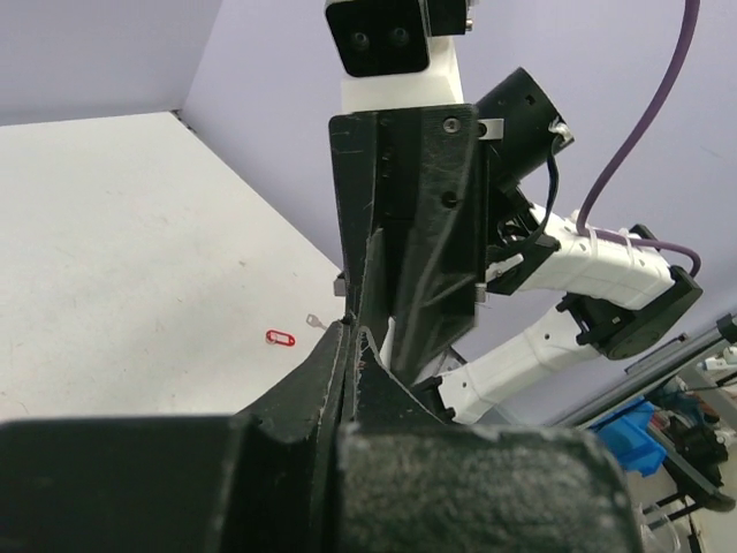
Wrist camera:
**From where the camera is, is the spot at (679, 424) the more distant one compared to the spot at (244, 148)? Write 1 for yes and 0 for no.**
1

**Check whether the spot at (29, 123) lies at a greater depth than the spot at (478, 398). Write 1 for yes and 0 for no.**
1

**From the camera's point of view, is the spot at (273, 371) or the spot at (396, 278) farther away?**
That would be the spot at (273, 371).

**the camera and the spot at (608, 159) more than 10 inches apart? Write 1 for yes and 0 for no.**
1

